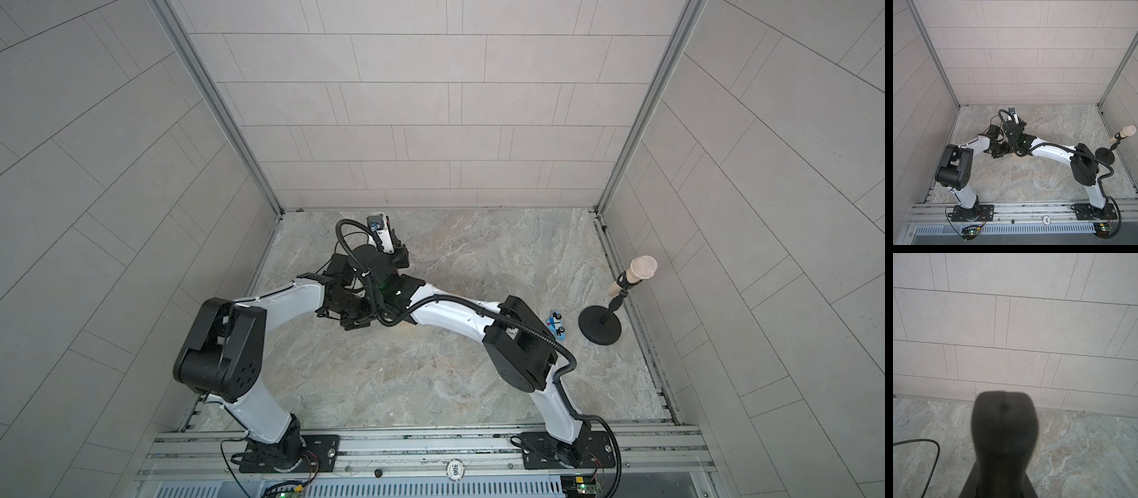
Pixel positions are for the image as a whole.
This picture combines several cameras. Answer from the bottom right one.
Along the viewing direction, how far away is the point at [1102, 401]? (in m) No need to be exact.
approximately 0.56 m
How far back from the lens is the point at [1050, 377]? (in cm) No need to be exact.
approximately 49 cm
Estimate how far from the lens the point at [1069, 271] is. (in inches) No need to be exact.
approximately 14 in
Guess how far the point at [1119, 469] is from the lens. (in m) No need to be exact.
approximately 0.38 m
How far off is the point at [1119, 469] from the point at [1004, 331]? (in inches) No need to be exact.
approximately 18 in
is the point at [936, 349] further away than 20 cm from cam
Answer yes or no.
yes
